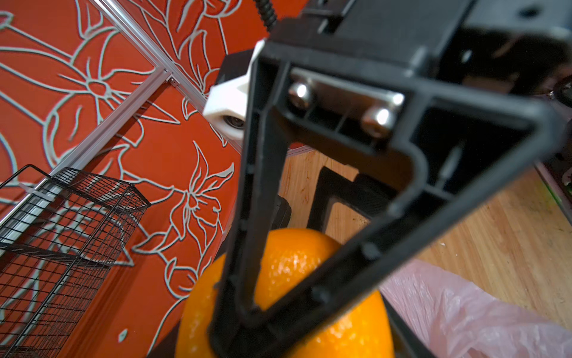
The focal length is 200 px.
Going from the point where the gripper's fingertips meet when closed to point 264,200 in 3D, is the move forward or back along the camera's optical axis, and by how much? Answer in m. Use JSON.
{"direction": "back", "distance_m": 0.036}

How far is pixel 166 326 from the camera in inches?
19.42

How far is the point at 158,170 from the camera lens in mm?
540

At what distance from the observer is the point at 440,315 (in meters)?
0.220

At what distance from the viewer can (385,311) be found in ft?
0.213

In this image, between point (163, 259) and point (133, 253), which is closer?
point (133, 253)

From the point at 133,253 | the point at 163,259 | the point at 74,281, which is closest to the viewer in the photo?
the point at 74,281

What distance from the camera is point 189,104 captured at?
65.6cm

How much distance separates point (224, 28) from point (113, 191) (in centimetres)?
44.2

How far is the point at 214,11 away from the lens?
475 mm

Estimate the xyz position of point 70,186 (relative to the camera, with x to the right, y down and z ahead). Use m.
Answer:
(-0.406, 0.025, 0.368)

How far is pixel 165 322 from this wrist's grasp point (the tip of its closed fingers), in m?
0.582

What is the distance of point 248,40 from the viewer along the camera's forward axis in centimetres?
50.9

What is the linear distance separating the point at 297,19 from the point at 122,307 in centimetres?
60.9

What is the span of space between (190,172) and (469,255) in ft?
2.202

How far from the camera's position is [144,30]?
0.536m

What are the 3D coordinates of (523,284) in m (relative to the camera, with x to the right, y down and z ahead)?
(0.308, 0.139, 0.264)

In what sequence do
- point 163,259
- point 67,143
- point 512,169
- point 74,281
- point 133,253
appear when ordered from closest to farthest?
point 512,169 → point 74,281 → point 67,143 → point 133,253 → point 163,259

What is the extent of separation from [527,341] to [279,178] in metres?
0.281

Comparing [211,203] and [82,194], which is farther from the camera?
[211,203]

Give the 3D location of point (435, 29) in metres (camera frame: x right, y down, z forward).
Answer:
(0.031, -0.028, 0.042)

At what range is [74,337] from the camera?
37.0 centimetres

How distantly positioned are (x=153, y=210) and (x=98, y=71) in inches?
12.91

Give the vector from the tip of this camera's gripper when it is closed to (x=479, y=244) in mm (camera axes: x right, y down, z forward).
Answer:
(292, 53, 214)

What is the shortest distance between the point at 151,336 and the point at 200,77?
649 mm

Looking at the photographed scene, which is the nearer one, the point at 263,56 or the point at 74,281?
the point at 263,56

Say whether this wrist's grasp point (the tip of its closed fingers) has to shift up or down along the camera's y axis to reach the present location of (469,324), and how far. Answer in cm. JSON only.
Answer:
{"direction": "down", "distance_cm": 9.3}
